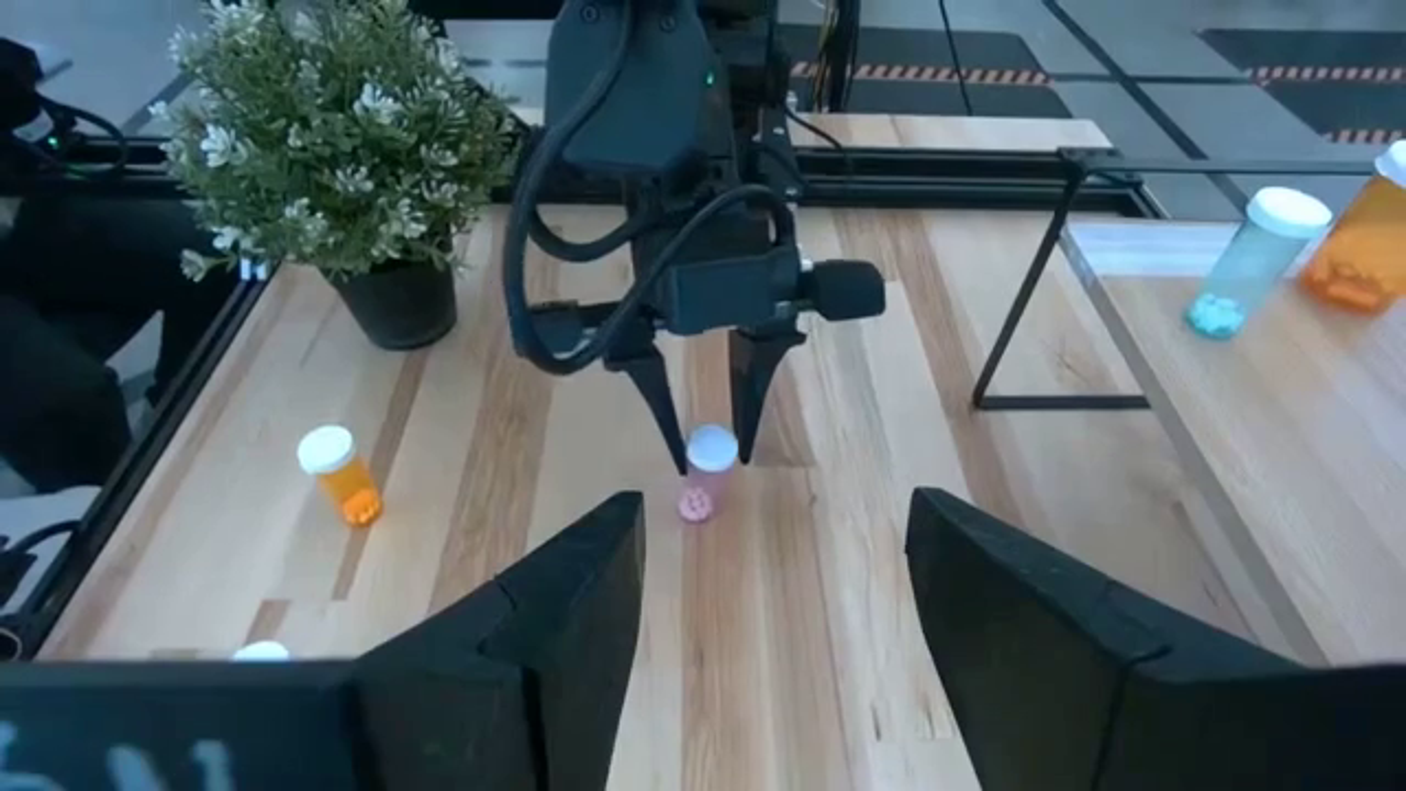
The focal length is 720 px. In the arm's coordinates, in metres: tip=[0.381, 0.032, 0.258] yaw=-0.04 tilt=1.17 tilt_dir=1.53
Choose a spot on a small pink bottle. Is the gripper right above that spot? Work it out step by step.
Small pink bottle: pixel (701, 488)
Going straight down, the gripper lands: below the picture
Error right in the picture ≈ -0.015 m
Error up in the picture ≈ 0.188 m
Picture right, in the arm's axes = (cos(yaw), sin(yaw)) = (cos(-0.04), sin(-0.04)) = (0.999, -0.040)
Picture up, in the arm's axes = (-sin(yaw), cos(yaw)) = (0.040, 0.999)
Move = error right * picture right + error up * picture up = -0.015 * (0.999, -0.040) + 0.188 * (0.040, 0.999) = (-0.007, 0.188) m
Goal = tip + move = (0.381, 0.032) + (-0.007, 0.188) = (0.374, 0.220) m
Length of the move = sqrt((-0.007)^2 + 0.188^2) = 0.188 m
Lined up (within 0.02 m)? 0.188 >= 0.02, so no
